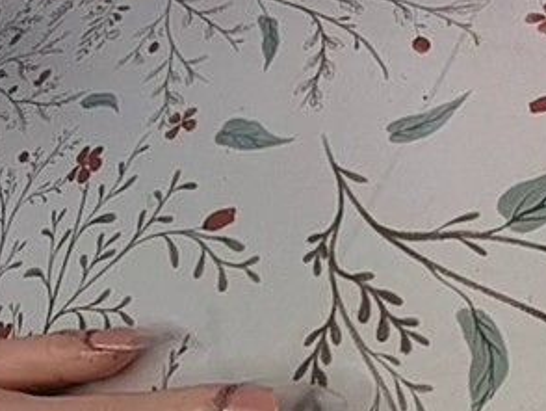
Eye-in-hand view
(1) distance from point (535, 402) to point (441, 311) (cm)?
Solution: 3.2
(2) Point (441, 311) or point (270, 162): which one is farther away from the camera?
Solution: point (270, 162)
(3) How far does the camera sit from point (90, 387) (cm)?
Solution: 17.5
(4) Which has the larger depth value, point (262, 227) or point (181, 45)?
Solution: point (181, 45)
